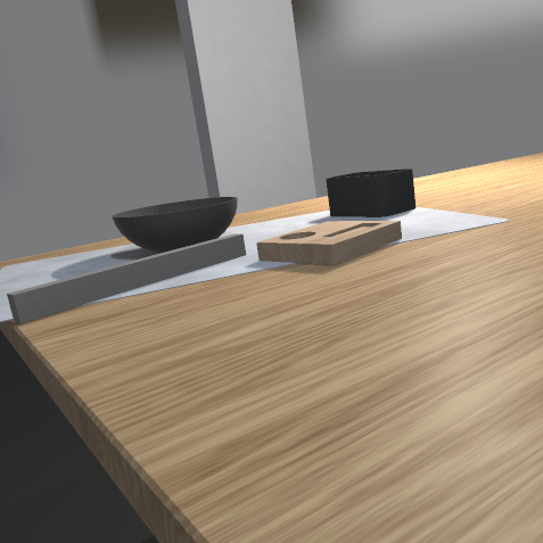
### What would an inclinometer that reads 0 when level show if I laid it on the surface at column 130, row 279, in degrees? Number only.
90

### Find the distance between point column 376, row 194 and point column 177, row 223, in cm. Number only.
26.8

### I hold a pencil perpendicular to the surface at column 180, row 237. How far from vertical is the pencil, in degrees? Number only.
49

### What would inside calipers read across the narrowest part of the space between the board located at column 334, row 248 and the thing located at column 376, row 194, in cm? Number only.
13.1

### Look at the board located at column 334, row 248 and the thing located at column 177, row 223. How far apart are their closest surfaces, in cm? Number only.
11.5

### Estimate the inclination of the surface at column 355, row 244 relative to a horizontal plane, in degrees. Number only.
89

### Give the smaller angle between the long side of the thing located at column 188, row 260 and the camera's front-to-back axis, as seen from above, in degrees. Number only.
49

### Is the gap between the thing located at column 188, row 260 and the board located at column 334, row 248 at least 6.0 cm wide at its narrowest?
No

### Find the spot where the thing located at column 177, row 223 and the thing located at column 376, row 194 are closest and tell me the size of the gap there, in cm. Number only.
14.6

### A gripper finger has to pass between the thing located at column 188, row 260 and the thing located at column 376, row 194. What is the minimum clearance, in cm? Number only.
22.6

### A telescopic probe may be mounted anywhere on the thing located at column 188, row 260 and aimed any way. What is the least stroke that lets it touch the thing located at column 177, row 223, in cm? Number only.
6.3

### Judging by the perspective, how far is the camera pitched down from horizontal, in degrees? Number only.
12

